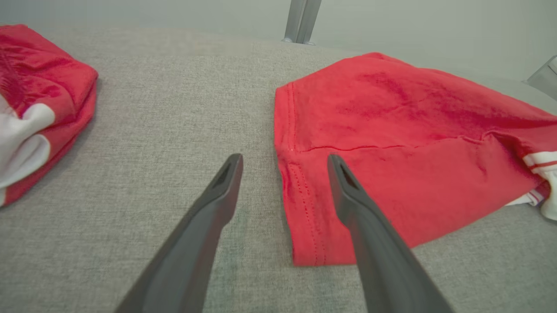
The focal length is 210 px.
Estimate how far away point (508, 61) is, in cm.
74.0
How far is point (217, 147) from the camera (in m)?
0.168
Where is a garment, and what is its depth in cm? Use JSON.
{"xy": [445, 146], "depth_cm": 17.6}
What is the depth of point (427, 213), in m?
0.145
